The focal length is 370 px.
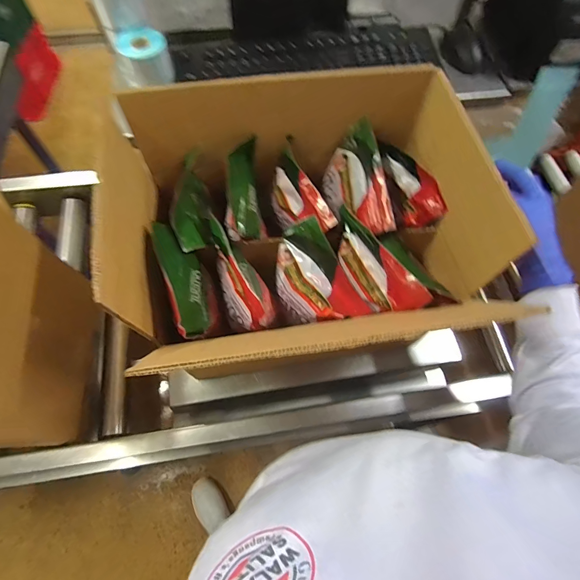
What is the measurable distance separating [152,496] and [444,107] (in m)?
1.426

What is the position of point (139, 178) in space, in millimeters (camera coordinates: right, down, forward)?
(-206, -152, 504)

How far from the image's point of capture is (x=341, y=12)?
66.0 cm

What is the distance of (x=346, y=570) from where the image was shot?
212 mm

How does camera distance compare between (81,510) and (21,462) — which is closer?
(21,462)

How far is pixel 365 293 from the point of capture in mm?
486

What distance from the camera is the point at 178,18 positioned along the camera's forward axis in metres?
0.624

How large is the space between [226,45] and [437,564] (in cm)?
72.6

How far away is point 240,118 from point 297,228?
167mm

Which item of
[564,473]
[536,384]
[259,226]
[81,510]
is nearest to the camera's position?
[564,473]

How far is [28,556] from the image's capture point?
1.192m

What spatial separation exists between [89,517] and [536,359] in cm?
145.5

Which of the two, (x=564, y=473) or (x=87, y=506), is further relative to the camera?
(x=87, y=506)

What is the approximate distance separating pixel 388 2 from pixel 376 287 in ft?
1.792

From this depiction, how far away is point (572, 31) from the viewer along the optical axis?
59.6cm

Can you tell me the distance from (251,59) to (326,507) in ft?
2.138

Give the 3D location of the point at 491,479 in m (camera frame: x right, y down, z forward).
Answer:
(0.130, 0.122, 0.237)

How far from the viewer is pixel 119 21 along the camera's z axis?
556mm

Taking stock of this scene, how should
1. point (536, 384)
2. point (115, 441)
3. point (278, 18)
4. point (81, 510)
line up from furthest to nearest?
point (81, 510)
point (278, 18)
point (115, 441)
point (536, 384)

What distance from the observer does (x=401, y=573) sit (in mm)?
198

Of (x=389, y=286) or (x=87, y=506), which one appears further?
(x=87, y=506)

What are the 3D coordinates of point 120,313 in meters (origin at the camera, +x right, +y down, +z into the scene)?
(-0.164, 0.022, 0.357)

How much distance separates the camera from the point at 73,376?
0.592 m
